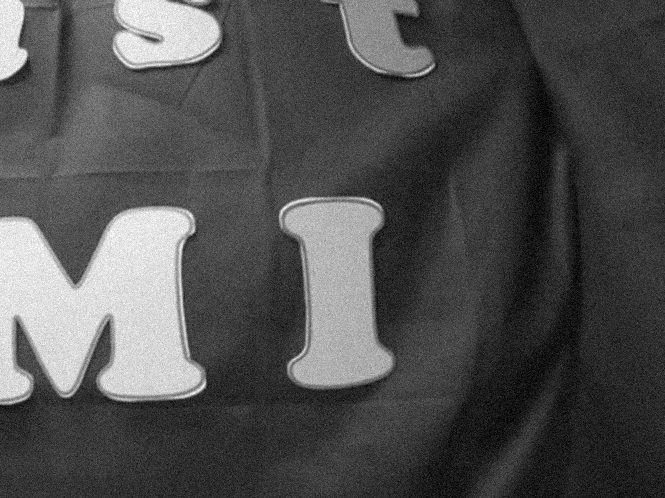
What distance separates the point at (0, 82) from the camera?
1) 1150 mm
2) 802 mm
2)
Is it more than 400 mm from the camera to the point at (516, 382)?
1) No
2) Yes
2)
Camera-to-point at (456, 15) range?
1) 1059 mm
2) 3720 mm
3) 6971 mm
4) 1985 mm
1)
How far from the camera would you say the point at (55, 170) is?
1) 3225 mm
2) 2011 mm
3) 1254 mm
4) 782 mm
4)
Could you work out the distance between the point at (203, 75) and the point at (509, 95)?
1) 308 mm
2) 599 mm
2)
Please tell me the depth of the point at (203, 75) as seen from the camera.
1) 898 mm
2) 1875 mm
1)
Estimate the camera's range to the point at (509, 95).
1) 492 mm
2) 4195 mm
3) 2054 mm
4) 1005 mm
4)
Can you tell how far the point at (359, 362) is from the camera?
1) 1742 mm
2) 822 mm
2)
